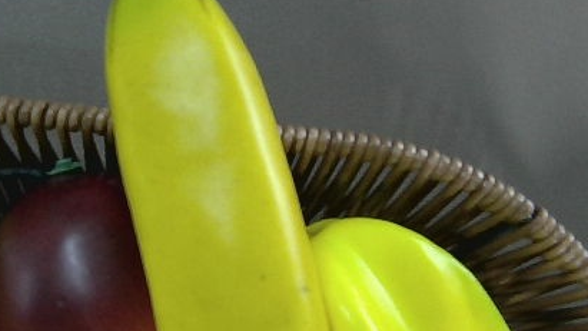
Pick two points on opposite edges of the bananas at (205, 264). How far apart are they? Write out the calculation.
Actual span: about 3.4 cm
Edges: (144, 270), (311, 255)
Span in pixels = sqrt((311 - 144)^2 + (270 - 255)^2) = 168 px
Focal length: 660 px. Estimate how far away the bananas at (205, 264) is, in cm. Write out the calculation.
Depth = focal length * actual span / span in pixels = 660 * 3.4 / 168 = 13.4 cm
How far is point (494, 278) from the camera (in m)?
0.190
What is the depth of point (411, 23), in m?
0.207
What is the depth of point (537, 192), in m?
0.216
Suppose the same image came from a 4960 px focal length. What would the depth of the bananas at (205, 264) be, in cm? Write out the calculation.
Depth = focal length * actual span / span in pixels = 4960 * 3.4 / 168 = 100.4 cm
